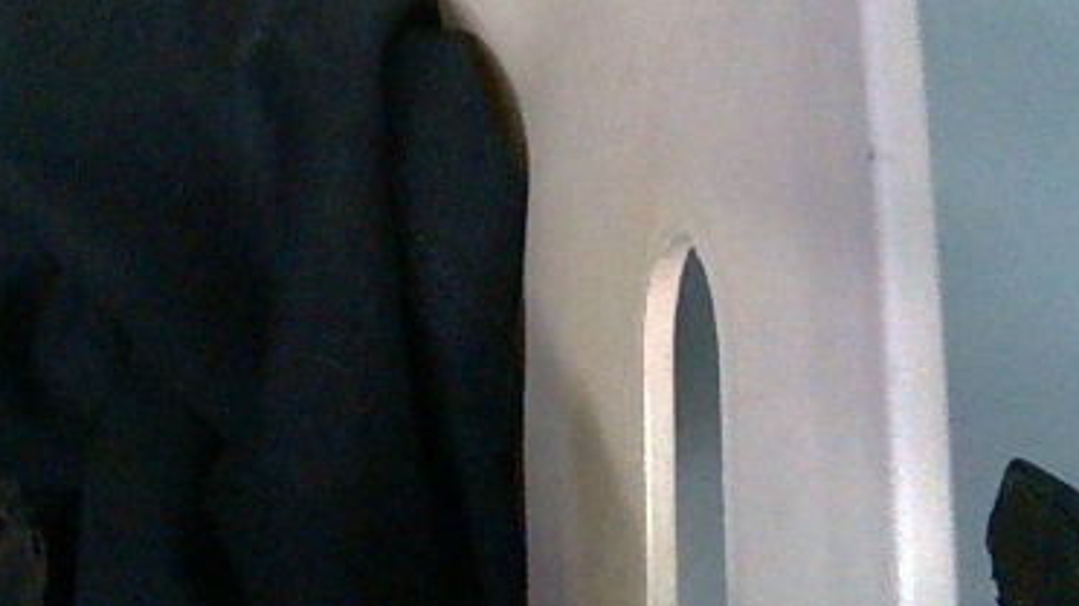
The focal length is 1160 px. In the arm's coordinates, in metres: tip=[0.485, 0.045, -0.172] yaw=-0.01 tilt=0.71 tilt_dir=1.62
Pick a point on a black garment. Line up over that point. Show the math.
Black garment: pixel (143, 236)
Spot straight below the gripper: (466, 485)
Error right in the image ≈ -0.057 m
Error up in the image ≈ 0.042 m
Image right, in the arm's axes = (cos(yaw), sin(yaw)) = (cos(-0.01), sin(-0.01)) = (1.000, -0.010)
Image up, in the arm's axes = (-sin(yaw), cos(yaw)) = (0.010, 1.000)
Move = error right * image right + error up * image up = -0.057 * (1.000, -0.010) + 0.042 * (0.010, 1.000) = (-0.057, 0.043) m
Goal = tip + move = (0.485, 0.045) + (-0.057, 0.043) = (0.428, 0.088) m
Distance to move = sqrt((-0.057)^2 + 0.043^2) = 0.071 m
Lined up before moving (within 0.02 m)? 0.071 >= 0.02, so no
